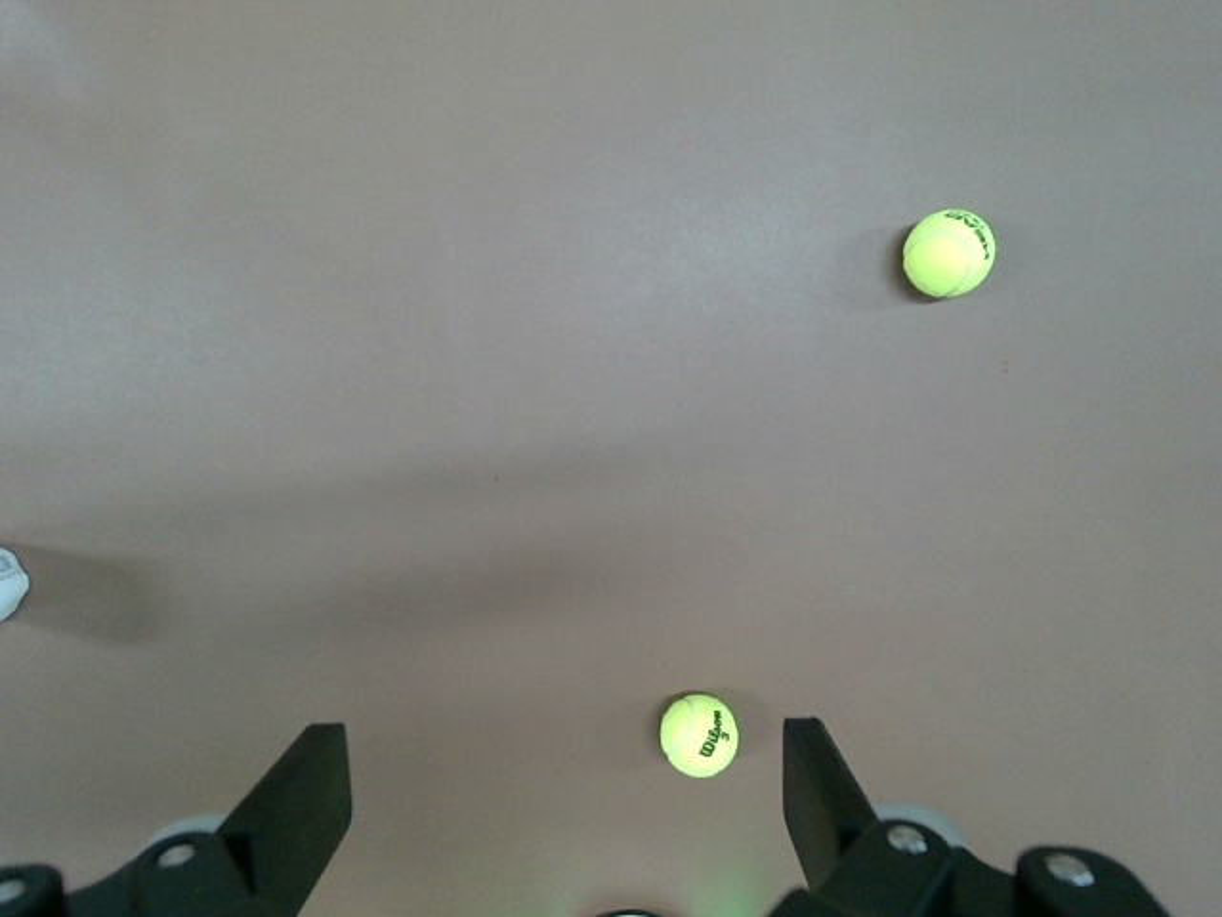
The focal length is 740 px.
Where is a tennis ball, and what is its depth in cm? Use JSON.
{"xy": [948, 247], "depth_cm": 56.1}
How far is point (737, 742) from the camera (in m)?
0.694
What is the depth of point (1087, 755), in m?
0.691
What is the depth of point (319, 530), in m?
0.667
